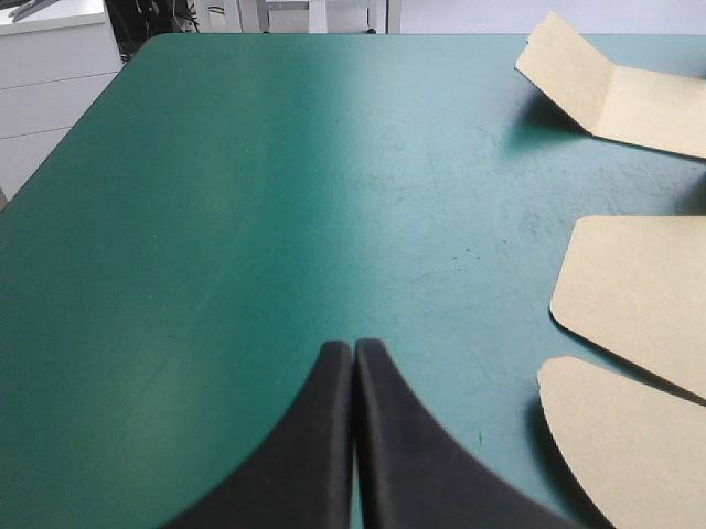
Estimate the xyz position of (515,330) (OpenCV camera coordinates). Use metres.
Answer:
(0.104, 0.058, 0.341)

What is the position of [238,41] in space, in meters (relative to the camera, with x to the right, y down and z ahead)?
(-0.143, -0.256, 0.715)

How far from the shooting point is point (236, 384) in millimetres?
313

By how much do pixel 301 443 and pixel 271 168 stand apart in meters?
0.422

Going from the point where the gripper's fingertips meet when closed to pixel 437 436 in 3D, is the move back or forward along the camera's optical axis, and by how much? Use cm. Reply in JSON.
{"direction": "back", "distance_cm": 4.1}

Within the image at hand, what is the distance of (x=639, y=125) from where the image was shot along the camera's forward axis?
53.2 cm

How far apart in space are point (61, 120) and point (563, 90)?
145.0 centimetres

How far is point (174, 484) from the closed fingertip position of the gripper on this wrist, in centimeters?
19.6

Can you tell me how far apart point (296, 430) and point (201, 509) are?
0.021 metres

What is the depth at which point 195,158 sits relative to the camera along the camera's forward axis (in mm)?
499

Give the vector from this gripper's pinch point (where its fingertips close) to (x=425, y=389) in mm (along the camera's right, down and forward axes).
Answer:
(42, 55, 189)

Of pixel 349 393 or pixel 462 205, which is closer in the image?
pixel 349 393

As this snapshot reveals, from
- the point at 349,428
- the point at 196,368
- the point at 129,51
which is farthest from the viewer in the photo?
the point at 129,51

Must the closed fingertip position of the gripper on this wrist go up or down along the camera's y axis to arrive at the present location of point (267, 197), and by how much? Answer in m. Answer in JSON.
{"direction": "up", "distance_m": 0.064}

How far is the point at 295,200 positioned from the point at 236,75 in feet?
0.851

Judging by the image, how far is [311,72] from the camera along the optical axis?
64.0cm

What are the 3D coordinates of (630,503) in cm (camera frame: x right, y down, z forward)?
(13.3, 12.6, 26.1)

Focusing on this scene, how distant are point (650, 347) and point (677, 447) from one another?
65 millimetres

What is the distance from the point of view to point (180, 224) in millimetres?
426

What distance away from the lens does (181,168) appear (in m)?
0.488

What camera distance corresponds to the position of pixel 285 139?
524 mm

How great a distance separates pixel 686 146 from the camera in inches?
19.76

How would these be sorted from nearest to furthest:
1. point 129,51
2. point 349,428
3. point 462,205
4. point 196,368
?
point 349,428 < point 196,368 < point 462,205 < point 129,51

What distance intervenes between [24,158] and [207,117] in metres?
1.294

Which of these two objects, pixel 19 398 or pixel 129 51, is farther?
pixel 129 51

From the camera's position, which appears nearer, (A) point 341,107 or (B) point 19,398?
(B) point 19,398

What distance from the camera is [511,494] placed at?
6.4 centimetres
